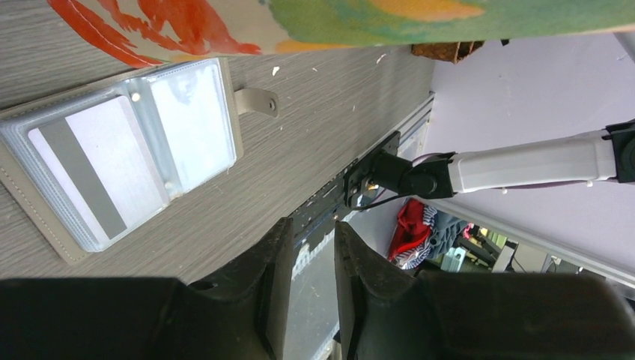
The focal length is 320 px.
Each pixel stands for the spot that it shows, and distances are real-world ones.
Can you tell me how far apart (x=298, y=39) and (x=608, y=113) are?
778 millimetres

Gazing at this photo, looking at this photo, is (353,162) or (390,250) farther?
(390,250)

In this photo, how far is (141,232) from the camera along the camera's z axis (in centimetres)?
25.1

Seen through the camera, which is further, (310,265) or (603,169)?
(310,265)

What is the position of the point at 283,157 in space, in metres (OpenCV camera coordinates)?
(-0.039, -0.028, 0.371)

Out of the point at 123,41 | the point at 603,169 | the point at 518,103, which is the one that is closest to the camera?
the point at 123,41

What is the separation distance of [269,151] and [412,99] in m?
0.432

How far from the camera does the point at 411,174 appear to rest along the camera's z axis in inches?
21.11

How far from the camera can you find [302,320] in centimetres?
59.2

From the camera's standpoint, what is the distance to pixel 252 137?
1.040ft

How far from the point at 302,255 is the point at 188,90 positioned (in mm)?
330

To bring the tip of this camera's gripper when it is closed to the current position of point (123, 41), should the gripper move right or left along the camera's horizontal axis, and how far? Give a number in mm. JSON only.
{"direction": "left", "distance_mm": 61}

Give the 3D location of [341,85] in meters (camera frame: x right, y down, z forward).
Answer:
(0.031, -0.124, 0.416)

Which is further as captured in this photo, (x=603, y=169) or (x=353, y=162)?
(x=353, y=162)

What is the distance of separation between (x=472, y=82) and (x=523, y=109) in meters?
0.122

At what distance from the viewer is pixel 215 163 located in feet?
0.895

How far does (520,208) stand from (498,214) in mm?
55

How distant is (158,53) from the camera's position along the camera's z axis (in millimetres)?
104

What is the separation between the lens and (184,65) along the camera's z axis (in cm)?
22.0

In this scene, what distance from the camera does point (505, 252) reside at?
95.5 centimetres

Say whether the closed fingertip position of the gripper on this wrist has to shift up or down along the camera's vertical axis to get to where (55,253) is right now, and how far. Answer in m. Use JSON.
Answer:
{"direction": "down", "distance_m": 0.028}

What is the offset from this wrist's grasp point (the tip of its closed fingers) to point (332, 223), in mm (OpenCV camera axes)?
(27, 51, 392)

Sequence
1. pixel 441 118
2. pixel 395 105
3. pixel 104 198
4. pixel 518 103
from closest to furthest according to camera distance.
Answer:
pixel 104 198, pixel 395 105, pixel 518 103, pixel 441 118

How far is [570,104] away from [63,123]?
797 millimetres

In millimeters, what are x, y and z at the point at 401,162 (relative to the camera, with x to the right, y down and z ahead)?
(147, -35, 565)

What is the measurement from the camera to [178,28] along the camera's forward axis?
0.281 feet

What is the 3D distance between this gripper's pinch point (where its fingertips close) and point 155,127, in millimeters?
138
